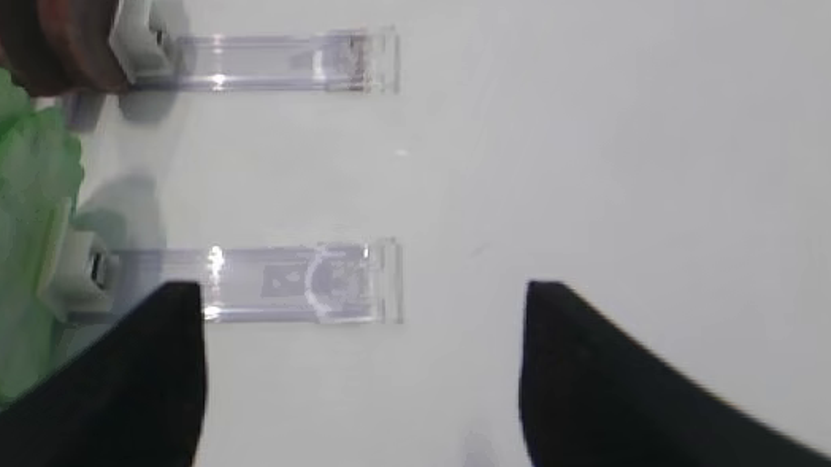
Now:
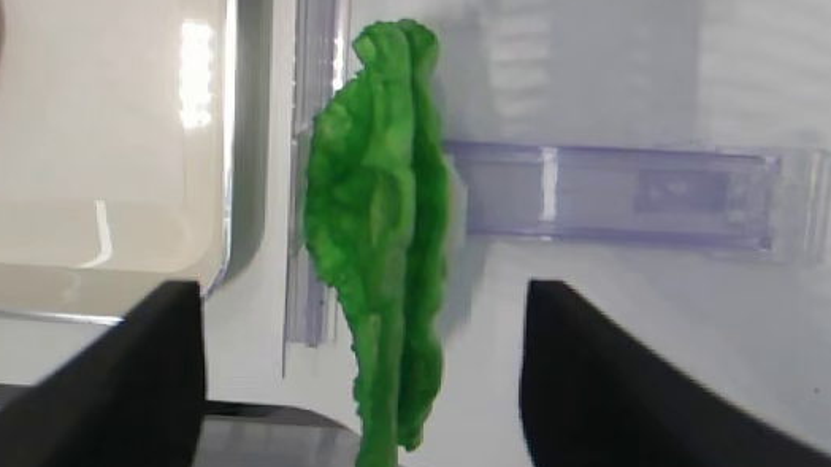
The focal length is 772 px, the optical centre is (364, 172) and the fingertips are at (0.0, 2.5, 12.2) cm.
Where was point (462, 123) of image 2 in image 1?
[135, 240]
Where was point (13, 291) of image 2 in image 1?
out of view
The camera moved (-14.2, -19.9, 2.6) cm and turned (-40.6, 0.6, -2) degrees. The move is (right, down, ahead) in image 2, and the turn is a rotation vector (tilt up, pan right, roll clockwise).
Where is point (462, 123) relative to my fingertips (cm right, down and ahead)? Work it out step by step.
Match in image 1: (135, 240)
Lens distortion: small
With the camera's turn undone = (135, 240) rotated by (40.6, -0.6, 2) degrees = (81, -393)
Shift in y = -393 - 123 = -516 px
Pixels from centre = -393 - 172 = -565 px
Depth = (focal length * move down - pixels from centre * move ahead) / shift = (772 * (-19.9) - (-565) * 2.6) / (-516) = (-15362.8 - (-1469)) / (-516) = -13893.8 / (-516) = 26.9 cm
Right of the camera = (x - centre x) * depth / focal length = (462 - 364) * 26.9 / 772 = 3.4 cm
Down from the camera = (y - centre y) * depth / focal length = (123 - 172) * 26.9 / 772 = -1.7 cm
From the fingertips = (right, down, depth) - fingertips = (3.4, -1.7, 26.9) - (0.0, 2.5, 12.2) = (3.4, -4.2, 14.7) cm
Would closing now pinch that exact spot? no
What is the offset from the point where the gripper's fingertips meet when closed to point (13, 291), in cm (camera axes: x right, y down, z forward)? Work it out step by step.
Match in image 1: out of view, so can't triangulate
Estimated depth ≈ 27.3 cm
Right of the camera = (x - centre x) * depth / focal length = (13 - 364) * 27.3 / 772 = -12.4 cm
Down from the camera = (y - centre y) * depth / focal length = (291 - 172) * 27.3 / 772 = 4.2 cm
From the fingertips = (right, down, depth) - fingertips = (-12.4, 4.2, 27.3) - (0.0, 2.5, 12.2) = (-12.4, 1.7, 15.1) cm
Would closing now pinch that exact spot? no
